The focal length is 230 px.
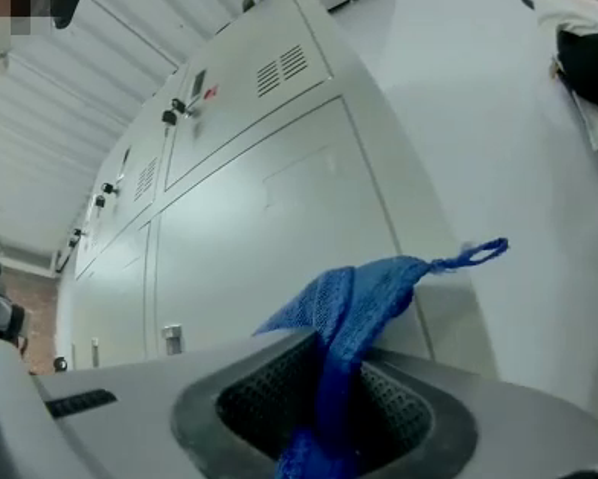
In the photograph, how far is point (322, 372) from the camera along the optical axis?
9.3 cm

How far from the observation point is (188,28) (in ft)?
3.520

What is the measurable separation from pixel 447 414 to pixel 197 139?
1.161 feet

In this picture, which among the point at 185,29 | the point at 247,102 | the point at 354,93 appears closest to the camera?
the point at 354,93

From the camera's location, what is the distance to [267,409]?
0.236 ft

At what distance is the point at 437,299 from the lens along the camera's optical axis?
103mm

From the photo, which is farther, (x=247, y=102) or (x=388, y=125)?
(x=247, y=102)

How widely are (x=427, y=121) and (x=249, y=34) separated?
551 mm

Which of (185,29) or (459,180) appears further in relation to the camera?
(185,29)

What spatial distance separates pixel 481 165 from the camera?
0.475 meters

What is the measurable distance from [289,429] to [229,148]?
0.805ft

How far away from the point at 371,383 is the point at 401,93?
0.853 metres

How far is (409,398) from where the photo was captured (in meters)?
0.060

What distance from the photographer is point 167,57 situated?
1203mm

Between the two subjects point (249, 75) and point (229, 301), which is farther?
point (249, 75)

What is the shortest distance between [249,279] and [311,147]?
114 millimetres

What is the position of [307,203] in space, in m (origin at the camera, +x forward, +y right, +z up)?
(0.162, 0.006, 0.025)

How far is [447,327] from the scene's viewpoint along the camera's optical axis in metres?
0.097

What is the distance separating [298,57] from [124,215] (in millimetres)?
399

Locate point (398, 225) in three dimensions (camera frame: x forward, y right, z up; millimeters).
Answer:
(123, 57, 8)

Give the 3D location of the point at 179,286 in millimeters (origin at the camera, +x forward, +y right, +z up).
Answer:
(229, -123, -48)

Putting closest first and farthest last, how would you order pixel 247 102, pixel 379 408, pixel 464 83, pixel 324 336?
pixel 379 408 < pixel 324 336 < pixel 247 102 < pixel 464 83

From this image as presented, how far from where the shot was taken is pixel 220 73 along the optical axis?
1.071ft
